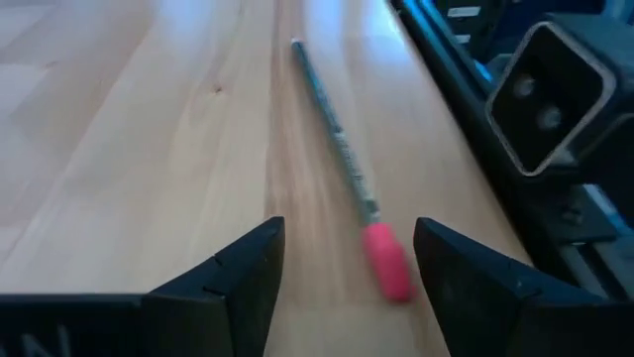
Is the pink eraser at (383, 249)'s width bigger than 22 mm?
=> no
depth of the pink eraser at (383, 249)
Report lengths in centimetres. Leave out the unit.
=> 10.8
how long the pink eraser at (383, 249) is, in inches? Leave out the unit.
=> 1.1
